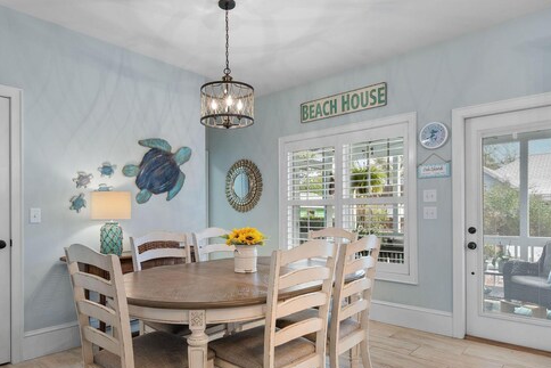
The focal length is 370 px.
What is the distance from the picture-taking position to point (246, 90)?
2920mm

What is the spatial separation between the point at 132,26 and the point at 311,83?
2136 mm

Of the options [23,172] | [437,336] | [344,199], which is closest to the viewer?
[23,172]

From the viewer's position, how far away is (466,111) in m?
3.39

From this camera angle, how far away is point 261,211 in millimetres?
4862

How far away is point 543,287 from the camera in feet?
9.92

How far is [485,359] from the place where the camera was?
283 cm

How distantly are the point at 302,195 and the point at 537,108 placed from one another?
237cm

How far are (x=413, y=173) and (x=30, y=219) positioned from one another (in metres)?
3.42

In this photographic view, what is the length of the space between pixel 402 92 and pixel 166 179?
2.55m

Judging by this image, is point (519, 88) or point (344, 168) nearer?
point (519, 88)

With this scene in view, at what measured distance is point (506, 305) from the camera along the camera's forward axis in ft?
10.4

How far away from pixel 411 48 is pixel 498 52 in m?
0.73

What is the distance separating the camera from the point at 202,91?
261cm

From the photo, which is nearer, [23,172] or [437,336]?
[23,172]

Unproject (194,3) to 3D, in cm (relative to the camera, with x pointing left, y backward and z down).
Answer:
(61, -277, -133)

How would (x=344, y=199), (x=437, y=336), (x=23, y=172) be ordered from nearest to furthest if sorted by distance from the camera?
(x=23, y=172) < (x=437, y=336) < (x=344, y=199)

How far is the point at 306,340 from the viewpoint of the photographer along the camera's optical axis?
1.98 meters

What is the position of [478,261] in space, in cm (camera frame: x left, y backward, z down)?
(-179, -332, 69)

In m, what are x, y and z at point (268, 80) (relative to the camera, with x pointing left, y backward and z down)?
(0.10, -4.41, -1.22)

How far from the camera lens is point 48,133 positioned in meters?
2.93

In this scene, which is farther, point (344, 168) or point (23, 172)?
point (344, 168)

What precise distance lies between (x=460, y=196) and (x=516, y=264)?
2.31ft
